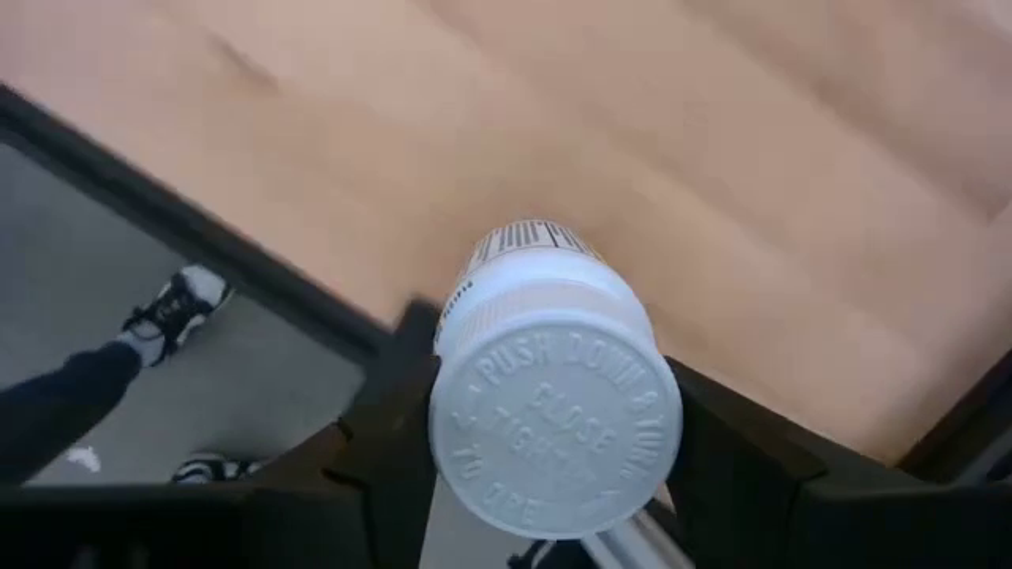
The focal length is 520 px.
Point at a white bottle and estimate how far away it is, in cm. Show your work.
Location: (557, 408)
Edges: (437, 379), (674, 379)
Size in pixels = 674 − 437 = 237 px
Physical size ≈ 3.9 cm
Distance from the camera = focal length × physical size ÷ size in pixels = 520 × 3.9 ÷ 237 = 8.6 cm
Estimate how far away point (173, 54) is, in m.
0.18
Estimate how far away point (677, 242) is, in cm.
17.8
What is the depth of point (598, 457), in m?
0.09
